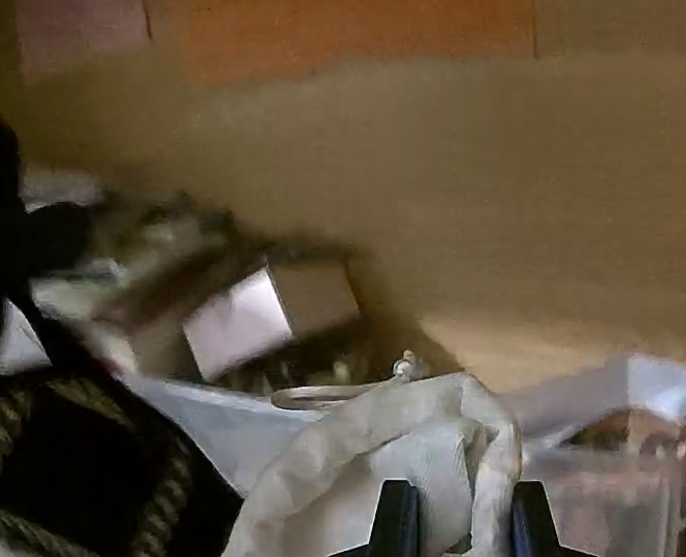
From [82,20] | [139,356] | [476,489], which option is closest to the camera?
[476,489]

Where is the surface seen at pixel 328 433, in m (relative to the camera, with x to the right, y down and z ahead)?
(-0.003, 0.033, 0.133)

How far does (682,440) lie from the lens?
30.1 cm

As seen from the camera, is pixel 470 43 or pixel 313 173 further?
pixel 313 173

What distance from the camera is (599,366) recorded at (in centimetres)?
30.6

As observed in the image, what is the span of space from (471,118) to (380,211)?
76 mm

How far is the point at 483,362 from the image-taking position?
36.2cm

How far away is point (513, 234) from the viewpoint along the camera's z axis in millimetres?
319

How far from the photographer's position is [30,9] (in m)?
0.421

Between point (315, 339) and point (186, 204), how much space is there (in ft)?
0.459

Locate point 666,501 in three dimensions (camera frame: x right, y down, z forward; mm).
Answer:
(105, 72, 181)

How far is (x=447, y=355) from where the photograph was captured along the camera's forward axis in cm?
37.4

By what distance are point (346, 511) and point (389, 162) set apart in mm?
240

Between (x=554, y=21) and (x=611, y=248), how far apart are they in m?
0.114

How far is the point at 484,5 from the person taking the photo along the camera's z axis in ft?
0.903

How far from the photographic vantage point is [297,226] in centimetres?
38.6

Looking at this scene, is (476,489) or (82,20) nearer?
(476,489)

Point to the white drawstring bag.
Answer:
(368, 479)
